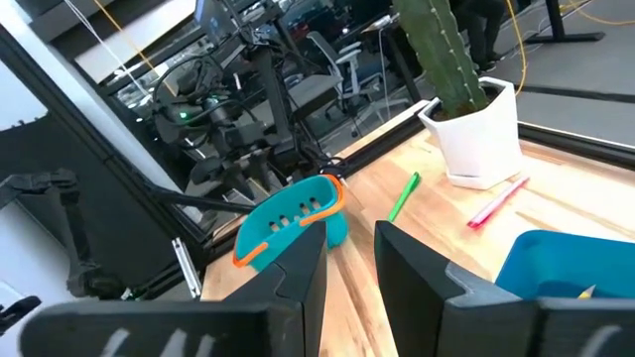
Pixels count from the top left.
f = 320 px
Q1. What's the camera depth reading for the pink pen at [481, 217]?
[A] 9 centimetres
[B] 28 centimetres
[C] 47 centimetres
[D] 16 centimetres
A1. [C]

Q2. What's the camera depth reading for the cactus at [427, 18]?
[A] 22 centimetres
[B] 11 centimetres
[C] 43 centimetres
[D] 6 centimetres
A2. [C]

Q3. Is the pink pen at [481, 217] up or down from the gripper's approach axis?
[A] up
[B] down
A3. [B]

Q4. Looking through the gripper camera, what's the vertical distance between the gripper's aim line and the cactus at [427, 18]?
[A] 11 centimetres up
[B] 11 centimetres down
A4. [A]

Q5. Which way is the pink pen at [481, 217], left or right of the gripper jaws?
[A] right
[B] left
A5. [A]

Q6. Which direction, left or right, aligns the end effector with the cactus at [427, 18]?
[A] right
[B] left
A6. [A]

